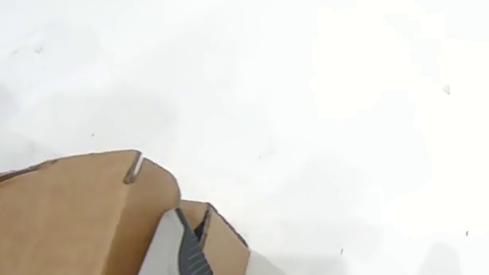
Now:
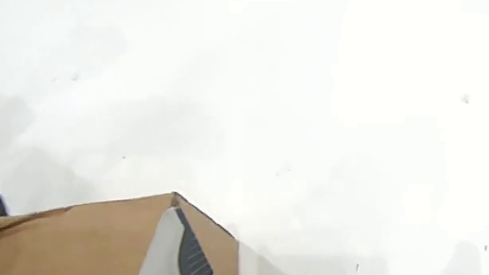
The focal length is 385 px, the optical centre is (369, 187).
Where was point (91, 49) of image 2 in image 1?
[51, 26]
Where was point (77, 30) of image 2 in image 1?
[36, 5]
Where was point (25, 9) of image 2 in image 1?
out of view
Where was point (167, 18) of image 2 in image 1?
out of view
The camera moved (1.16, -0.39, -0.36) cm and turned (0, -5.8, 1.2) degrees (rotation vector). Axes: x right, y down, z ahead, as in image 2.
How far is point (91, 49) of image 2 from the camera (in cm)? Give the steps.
In image 1: (51, 26)
Lens distortion: too large to triangulate
Depth by eye ≈ 27.5 cm
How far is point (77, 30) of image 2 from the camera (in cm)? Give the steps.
In image 1: (36, 5)
Lens distortion: too large to triangulate
Depth by eye ≈ 28.1 cm
